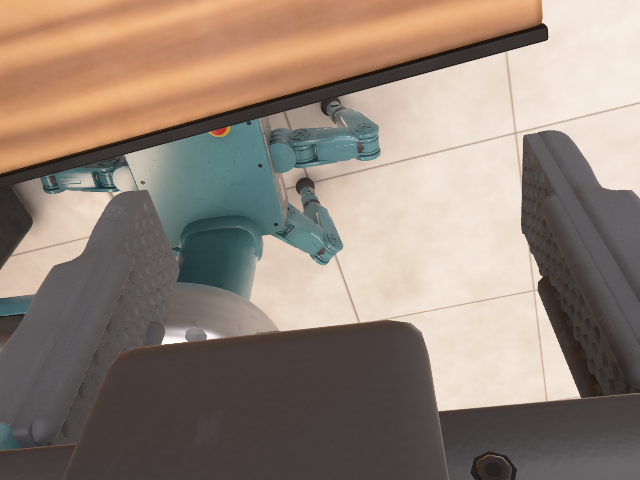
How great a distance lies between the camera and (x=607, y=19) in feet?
4.050

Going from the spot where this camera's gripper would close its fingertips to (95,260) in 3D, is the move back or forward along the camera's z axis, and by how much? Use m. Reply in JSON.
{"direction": "back", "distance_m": 0.027}

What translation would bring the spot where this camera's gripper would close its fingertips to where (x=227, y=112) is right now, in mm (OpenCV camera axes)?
(-71, -84, 273)

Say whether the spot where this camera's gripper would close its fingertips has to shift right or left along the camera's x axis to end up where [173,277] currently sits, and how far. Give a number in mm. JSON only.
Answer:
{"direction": "left", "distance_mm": 45}

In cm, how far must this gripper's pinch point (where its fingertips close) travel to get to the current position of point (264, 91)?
28.6

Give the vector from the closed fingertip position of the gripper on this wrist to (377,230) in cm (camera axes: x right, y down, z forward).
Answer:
(14.7, -1.6, 140.8)

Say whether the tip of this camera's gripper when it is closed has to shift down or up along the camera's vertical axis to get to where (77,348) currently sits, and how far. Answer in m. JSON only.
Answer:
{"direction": "down", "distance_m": 0.029}

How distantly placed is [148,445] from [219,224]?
3.854 ft

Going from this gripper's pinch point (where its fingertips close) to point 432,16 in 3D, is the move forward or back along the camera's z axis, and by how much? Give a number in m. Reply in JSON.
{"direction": "forward", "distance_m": 0.231}

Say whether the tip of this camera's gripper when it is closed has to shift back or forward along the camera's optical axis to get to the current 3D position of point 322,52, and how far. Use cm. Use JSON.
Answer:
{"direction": "forward", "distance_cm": 24.7}

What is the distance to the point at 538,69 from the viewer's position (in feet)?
4.267

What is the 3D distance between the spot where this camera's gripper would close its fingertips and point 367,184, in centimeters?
133.8

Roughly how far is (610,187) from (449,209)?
0.392 meters

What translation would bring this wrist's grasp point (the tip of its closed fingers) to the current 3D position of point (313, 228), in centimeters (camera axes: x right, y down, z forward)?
(-1.8, -1.6, 113.6)

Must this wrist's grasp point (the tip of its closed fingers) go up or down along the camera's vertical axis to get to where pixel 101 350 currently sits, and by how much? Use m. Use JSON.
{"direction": "down", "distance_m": 0.031}

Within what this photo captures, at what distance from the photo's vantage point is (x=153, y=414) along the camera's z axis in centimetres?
5.2

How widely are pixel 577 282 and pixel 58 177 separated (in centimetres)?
126.7

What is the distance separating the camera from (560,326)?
0.123 metres

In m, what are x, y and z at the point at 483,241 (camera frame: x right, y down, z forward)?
(0.432, 0.004, 1.577)

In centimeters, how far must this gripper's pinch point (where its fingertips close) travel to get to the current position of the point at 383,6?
27.2
